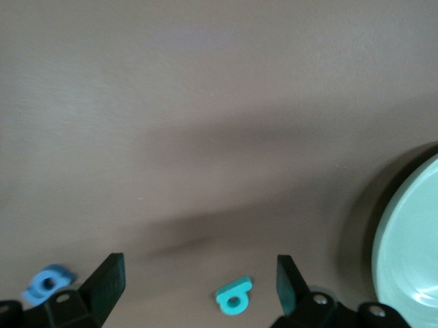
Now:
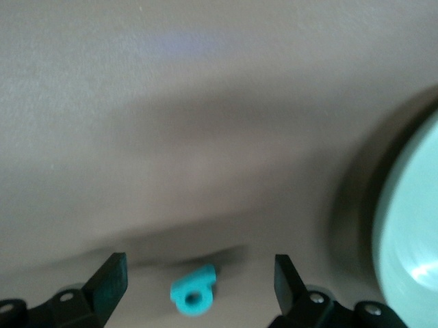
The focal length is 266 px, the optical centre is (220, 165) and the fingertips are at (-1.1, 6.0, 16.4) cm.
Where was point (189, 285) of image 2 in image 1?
[231, 292]
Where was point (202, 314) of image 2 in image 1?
[240, 314]
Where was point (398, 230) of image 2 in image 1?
[393, 255]
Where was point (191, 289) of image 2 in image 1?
[232, 295]
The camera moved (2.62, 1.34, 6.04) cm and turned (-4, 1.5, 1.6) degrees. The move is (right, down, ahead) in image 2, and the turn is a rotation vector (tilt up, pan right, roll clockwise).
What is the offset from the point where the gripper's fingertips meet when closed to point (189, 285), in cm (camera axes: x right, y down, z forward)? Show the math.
In image 1: (231, 292)
Lens distortion: small
Without the rotation = (231, 292) rotated by (4, -1.5, -1.6) degrees = (227, 270)
Parallax in x = 227 - 189 = 38 px
Pixels from centre = 227 - 220 = 7 px
Depth = (focal length * move right - pixels from centre * move ahead) / parallax = (266 * 2.62 - 7 * 6.04) / 38 = (696.92 - 42.28) / 38 = 654.64 / 38 = 17.2 cm
Right of the camera = (x - centre x) * depth / focal length = (189 - 220) * 17.2 / 266 = -2.0 cm
Down from the camera = (y - centre y) * depth / focal length = (285 - 165) * 17.2 / 266 = 7.8 cm
Offset = (right, down, depth) - fingertips = (-2.0, 7.8, 17.2) - (-1.1, 6.0, 16.4) = (-0.9, 1.8, 0.8) cm
Between the fingers? no
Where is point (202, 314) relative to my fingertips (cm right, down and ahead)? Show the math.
In image 1: (240, 314)
Lens distortion: small
Without the rotation = (240, 314) rotated by (4, -1.5, -1.6) degrees = (236, 290)
Parallax in x = 236 - 202 = 34 px
Pixels from centre = 236 - 220 = 16 px
Depth = (focal length * move right - pixels from centre * move ahead) / parallax = (266 * 2.62 - 16 * 6.04) / 34 = (696.92 - 96.64) / 34 = 600.28 / 34 = 17.7 cm
Right of the camera = (x - centre x) * depth / focal length = (202 - 220) * 17.7 / 266 = -1.2 cm
Down from the camera = (y - centre y) * depth / focal length = (314 - 165) * 17.7 / 266 = 9.9 cm
Offset = (right, down, depth) - fingertips = (-1.2, 9.9, 17.7) - (-1.1, 6.0, 16.4) = (-0.1, 3.9, 1.3) cm
Between the fingers? no
